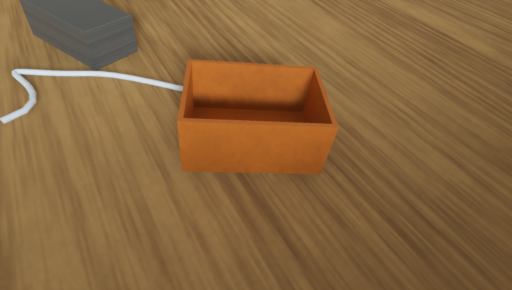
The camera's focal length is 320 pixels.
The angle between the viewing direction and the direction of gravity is 45°.
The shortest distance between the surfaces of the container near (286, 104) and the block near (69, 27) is 11.0 cm.
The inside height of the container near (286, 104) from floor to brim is 4.8 cm.
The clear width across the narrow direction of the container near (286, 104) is 7.1 cm.
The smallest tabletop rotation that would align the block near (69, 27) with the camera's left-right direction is 34°.
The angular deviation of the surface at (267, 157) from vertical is 0°.
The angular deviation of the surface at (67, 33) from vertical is 0°.
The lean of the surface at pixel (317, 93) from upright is 0°.
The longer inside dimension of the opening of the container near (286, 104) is 10.4 cm.
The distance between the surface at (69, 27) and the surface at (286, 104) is 22.2 cm.
